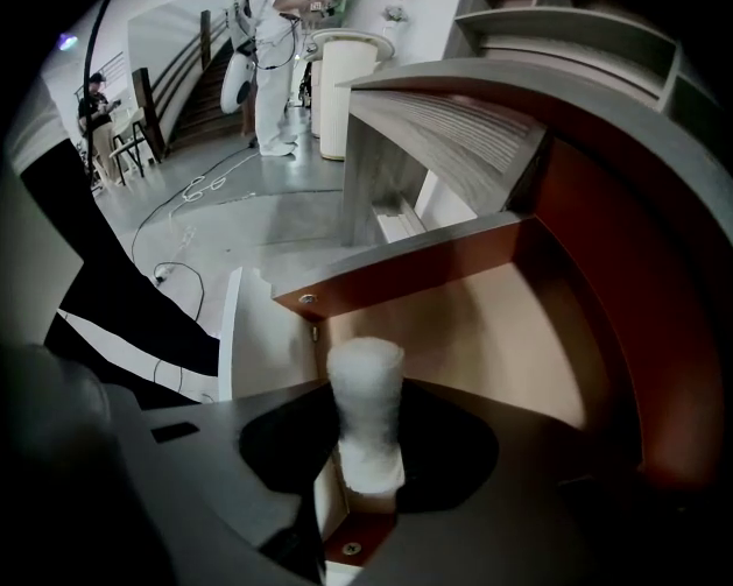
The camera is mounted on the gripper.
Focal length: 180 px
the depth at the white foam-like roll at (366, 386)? approximately 3.1 in
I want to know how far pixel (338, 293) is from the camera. approximately 4.7 in
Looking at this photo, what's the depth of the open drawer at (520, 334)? approximately 4.3 in
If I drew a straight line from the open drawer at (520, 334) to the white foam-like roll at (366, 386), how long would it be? approximately 4.8 in
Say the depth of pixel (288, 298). approximately 4.5 in
